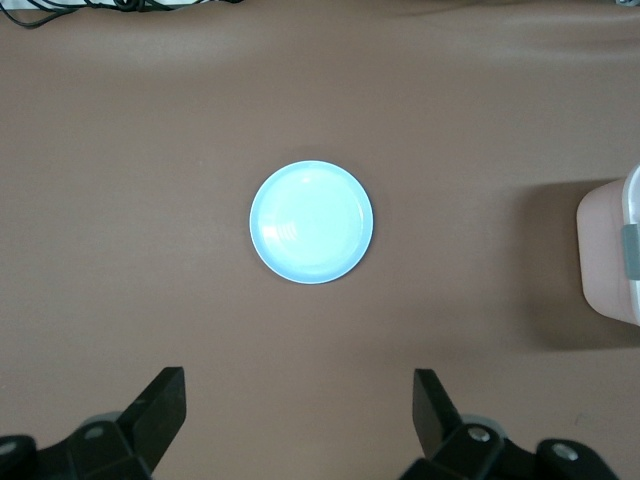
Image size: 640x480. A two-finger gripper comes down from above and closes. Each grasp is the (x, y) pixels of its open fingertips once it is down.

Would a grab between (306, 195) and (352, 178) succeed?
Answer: No

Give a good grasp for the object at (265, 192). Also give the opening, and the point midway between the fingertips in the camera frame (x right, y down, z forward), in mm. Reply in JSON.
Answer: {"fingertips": [[329, 221], [374, 202]], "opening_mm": 76, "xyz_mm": [45, -50, 598]}

